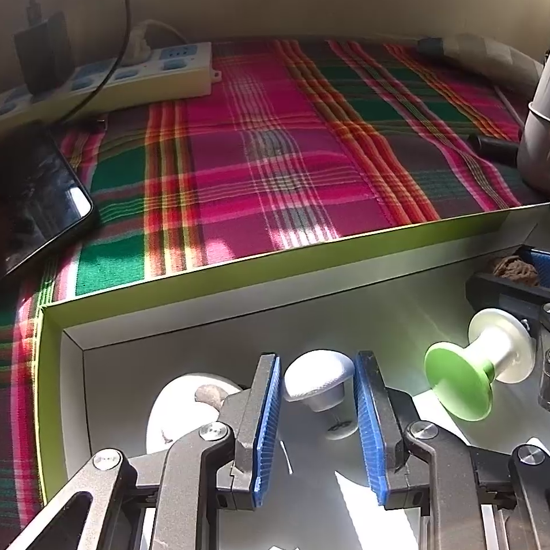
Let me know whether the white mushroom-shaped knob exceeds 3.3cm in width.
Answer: No.
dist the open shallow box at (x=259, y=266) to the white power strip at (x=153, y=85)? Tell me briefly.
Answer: Approximately 21cm.
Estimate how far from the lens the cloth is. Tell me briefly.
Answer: That's 22cm.
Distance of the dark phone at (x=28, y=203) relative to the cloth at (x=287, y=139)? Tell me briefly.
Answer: 17cm or so.
